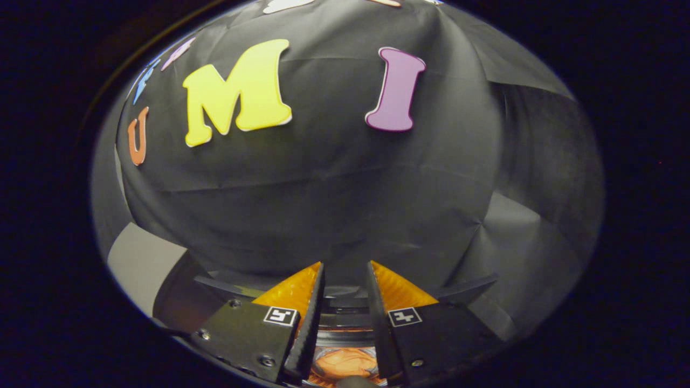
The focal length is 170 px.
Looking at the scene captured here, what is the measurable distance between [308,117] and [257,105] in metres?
0.144

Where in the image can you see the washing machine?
[345,323]

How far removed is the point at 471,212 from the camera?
0.449m

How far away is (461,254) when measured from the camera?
505 millimetres

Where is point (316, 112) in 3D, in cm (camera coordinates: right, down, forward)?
(-8.4, -24.1, 38.1)

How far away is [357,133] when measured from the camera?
43.4 centimetres

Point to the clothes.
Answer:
(345, 364)

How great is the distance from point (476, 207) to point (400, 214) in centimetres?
27.2

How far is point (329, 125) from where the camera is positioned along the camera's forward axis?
408 millimetres

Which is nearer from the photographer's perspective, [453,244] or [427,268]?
[453,244]

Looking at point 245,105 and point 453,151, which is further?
point 453,151

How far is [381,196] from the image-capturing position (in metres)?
0.556

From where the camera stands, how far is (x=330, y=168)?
48.2 centimetres

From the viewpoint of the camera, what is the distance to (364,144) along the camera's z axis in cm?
45.5

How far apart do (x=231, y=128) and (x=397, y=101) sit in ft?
1.499

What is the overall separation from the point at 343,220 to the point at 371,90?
46.6 cm

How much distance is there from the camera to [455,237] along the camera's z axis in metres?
0.508

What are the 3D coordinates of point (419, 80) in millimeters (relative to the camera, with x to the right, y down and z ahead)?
(194, -375, 347)

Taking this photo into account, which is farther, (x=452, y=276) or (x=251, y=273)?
(x=251, y=273)
